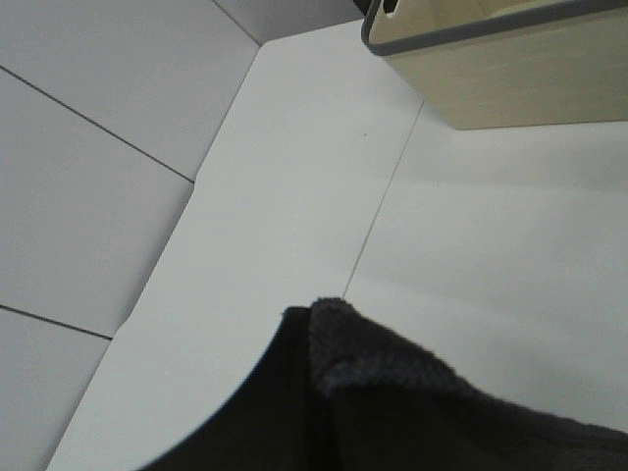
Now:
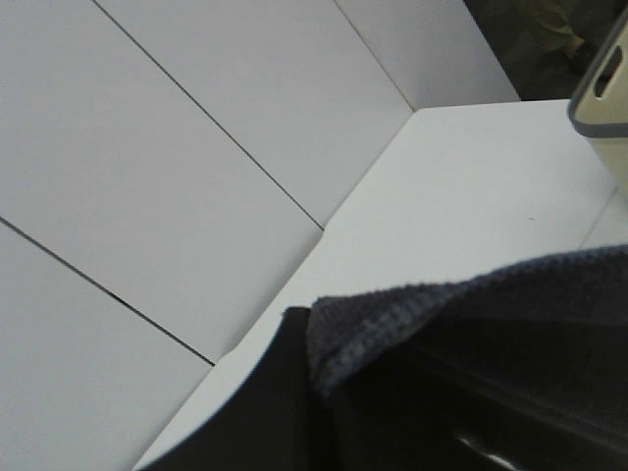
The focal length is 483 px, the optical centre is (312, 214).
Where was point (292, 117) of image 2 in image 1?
[130, 74]
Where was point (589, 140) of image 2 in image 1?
[384, 59]
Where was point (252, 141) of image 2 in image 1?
[92, 108]
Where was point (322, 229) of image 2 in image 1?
[192, 181]
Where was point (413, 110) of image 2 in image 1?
[259, 45]
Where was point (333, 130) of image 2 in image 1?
[178, 80]
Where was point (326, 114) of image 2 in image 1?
[167, 64]
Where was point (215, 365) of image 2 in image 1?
[112, 339]
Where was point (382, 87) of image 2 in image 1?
[220, 27]
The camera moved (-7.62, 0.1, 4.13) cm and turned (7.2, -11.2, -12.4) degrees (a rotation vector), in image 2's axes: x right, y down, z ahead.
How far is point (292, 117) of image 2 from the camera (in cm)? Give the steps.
In image 1: (130, 74)
Lens distortion: small
Corrected for the turn = (130, 74) rotated by (-7.2, 11.2, 12.4) degrees = (260, 119)
Parallax in x = 260 - 292 = -32 px
Pixels from centre = 260 - 312 = -52 px
Depth = (focal length × move right - pixels from centre × move ahead) / parallax = (483 × (-7.62) - (-52) × 4.13) / (-32) = (-3680.46 - (-214.76)) / (-32) = -3465.7 / (-32) = 108.3 cm
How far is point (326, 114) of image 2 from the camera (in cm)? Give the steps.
In image 1: (167, 64)
Lens distortion: small
Corrected for the turn = (167, 64) rotated by (-7.2, 11.2, 12.4) degrees = (294, 116)
Parallax in x = 294 - 326 = -32 px
Pixels from centre = 294 - 312 = -18 px
Depth = (focal length × move right - pixels from centre × move ahead) / parallax = (483 × (-7.62) - (-18) × 4.13) / (-32) = (-3680.46 - (-74.34)) / (-32) = -3606.12 / (-32) = 112.7 cm
